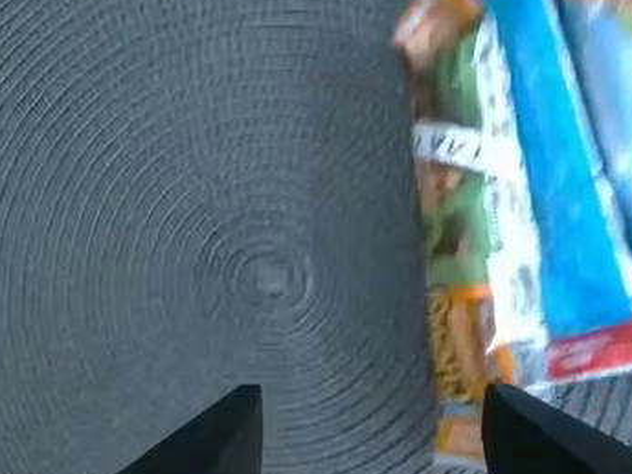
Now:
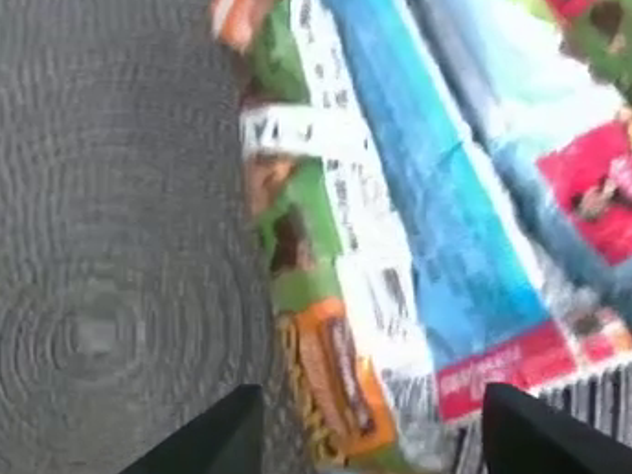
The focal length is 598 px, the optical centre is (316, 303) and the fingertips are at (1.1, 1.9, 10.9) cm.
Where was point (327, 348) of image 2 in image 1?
[473, 318]
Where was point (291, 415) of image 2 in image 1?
[423, 359]
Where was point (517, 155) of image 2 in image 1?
out of view
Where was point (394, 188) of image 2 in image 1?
[535, 203]
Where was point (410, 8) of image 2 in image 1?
[569, 57]
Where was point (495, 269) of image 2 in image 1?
[602, 276]
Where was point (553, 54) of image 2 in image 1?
out of view
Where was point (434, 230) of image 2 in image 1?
[561, 240]
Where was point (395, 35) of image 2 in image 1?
[554, 79]
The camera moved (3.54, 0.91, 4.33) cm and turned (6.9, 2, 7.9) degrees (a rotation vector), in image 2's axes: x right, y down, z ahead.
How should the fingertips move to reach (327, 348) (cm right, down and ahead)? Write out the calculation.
Same point in image 1: (473, 318)
Lens distortion: small
Corrected for the turn = (473, 318) rotated by (-6.9, -2, -7.9) degrees = (458, 370)
Disparity in x = 458 − 327 = 131 px
Pixels from centre = 458 − 316 = 142 px
Depth = (focal length × move right − pixels from centre × move ahead) ÷ disparity = (598 × 3.54 − 142 × 4.33) ÷ 131 = (2116.92 − 614.86) ÷ 131 = 1502.06 ÷ 131 = 11.5 cm
Right of the camera = (x − centre x) × depth ÷ focal length = (327 − 316) × 11.5 ÷ 598 = 0.2 cm
Down from the camera = (y − centre y) × depth ÷ focal length = (348 − 303) × 11.5 ÷ 598 = 0.9 cm
Offset = (right, down, depth) − fingertips = (0.2, 0.9, 11.5) − (1.1, 1.9, 10.9) = (-0.9, -1.0, 0.6) cm
Is that point where the fingertips would close? maybe
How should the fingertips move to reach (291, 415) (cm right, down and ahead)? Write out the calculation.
Same point in image 1: (423, 359)
Lens distortion: small
Corrected for the turn = (423, 359) rotated by (-6.9, -2, -7.9) degrees = (415, 418)
Disparity in x = 415 − 291 = 124 px
Pixels from centre = 415 − 316 = 99 px
Depth = (focal length × move right − pixels from centre × move ahead) ÷ disparity = (598 × 3.54 − 99 × 4.33) ÷ 124 = (2116.92 − 428.67) ÷ 124 = 1688.25 ÷ 124 = 13.6 cm
Right of the camera = (x − centre x) × depth ÷ focal length = (291 − 316) × 13.6 ÷ 598 = -0.6 cm
Down from the camera = (y − centre y) × depth ÷ focal length = (415 − 303) × 13.6 ÷ 598 = 2.5 cm
Offset = (right, down, depth) − fingertips = (-0.6, 2.5, 13.6) − (1.1, 1.9, 10.9) = (-1.7, 0.6, 2.7) cm
Is that point where the fingertips would close? no
